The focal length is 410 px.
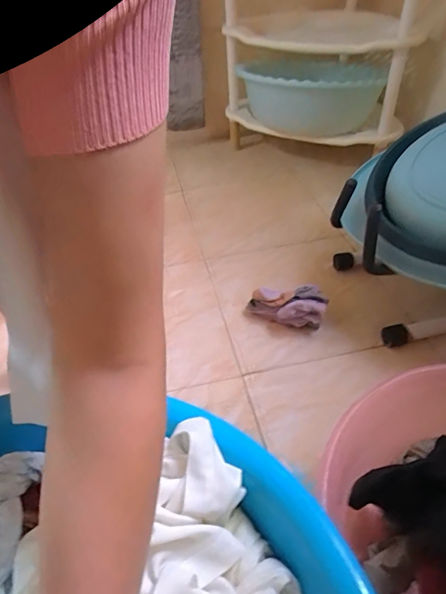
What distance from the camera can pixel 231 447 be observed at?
347 millimetres

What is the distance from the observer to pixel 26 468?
1.128 ft

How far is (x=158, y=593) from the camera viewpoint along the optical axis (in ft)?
0.908

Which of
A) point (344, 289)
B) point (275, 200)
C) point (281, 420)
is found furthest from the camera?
point (275, 200)

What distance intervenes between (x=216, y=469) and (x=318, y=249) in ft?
2.011

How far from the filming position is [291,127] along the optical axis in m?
1.001

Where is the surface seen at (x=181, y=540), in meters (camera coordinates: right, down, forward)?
(-0.030, 0.178, 0.302)

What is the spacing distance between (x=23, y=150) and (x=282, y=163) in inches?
40.17

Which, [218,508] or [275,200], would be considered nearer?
[218,508]

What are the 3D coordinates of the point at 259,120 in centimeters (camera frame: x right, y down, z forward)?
(9.5, -46.3, 108.0)

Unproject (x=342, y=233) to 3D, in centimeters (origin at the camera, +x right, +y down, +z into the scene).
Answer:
(25.1, -13.3, 86.5)

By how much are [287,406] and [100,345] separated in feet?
1.296

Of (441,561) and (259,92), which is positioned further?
(259,92)

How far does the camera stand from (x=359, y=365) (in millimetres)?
607

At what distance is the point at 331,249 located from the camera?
821 mm

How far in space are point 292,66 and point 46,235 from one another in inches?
46.95

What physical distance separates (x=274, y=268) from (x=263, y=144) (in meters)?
0.539

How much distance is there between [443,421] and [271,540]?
0.306 metres

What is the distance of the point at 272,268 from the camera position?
2.805 feet

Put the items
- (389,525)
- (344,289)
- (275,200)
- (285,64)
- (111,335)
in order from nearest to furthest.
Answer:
(111,335), (389,525), (344,289), (275,200), (285,64)

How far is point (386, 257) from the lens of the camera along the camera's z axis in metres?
0.577

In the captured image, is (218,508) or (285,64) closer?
(218,508)

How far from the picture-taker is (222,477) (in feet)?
1.054
